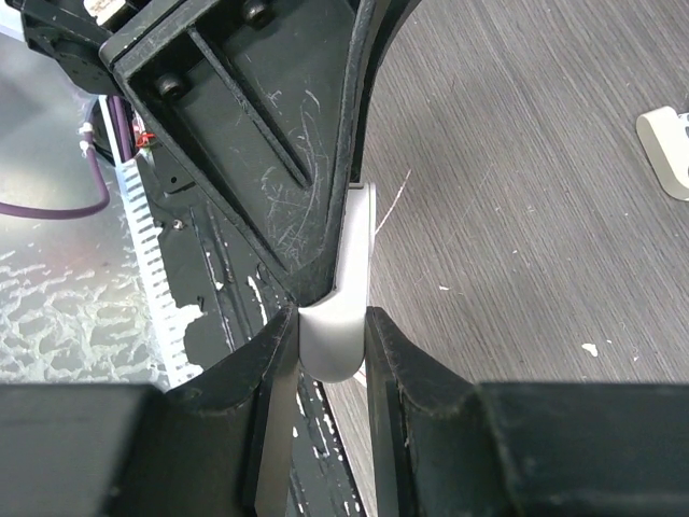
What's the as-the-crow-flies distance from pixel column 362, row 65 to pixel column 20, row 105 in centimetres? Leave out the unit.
51
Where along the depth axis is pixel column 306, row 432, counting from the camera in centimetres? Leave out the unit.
33
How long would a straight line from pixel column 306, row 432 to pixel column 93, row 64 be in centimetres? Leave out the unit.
31
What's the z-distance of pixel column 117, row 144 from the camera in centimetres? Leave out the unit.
42
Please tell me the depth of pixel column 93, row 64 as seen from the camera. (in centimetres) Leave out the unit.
28
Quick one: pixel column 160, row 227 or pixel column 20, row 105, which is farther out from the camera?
pixel column 20, row 105
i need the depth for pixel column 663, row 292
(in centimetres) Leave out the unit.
28
